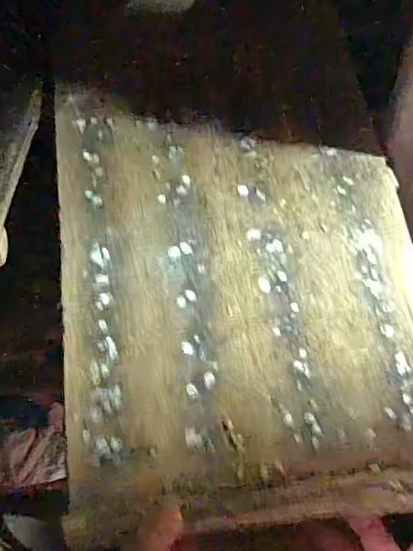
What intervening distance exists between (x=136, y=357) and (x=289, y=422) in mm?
131

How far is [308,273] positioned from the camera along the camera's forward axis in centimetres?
47.7

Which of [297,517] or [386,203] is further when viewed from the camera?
[386,203]

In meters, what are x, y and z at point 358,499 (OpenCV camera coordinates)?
(0.111, 0.164, 0.389)

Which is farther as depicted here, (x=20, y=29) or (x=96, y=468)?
(x=20, y=29)

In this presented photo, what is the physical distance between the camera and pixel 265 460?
0.403 m

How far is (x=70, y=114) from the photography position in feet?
1.750

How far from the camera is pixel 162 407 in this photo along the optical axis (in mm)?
413

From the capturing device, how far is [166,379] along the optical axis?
0.423 m

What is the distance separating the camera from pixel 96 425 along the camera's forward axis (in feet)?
1.316

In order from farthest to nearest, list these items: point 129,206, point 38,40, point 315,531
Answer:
point 38,40, point 129,206, point 315,531

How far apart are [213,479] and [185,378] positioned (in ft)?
0.259

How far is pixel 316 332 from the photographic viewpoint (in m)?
0.452

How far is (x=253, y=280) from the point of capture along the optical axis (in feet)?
1.540

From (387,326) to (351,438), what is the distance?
103mm

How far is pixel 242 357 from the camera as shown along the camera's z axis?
17.24 inches

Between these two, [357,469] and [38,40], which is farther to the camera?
[38,40]

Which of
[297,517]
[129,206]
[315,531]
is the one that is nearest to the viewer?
[297,517]

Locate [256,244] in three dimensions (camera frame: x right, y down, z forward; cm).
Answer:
(4.5, -2.8, 48.6)

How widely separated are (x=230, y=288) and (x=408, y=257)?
0.543 ft

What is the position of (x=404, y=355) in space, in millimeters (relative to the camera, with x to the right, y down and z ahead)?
(165, 67, 448)

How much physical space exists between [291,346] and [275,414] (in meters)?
0.059

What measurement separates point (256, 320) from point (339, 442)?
117 millimetres
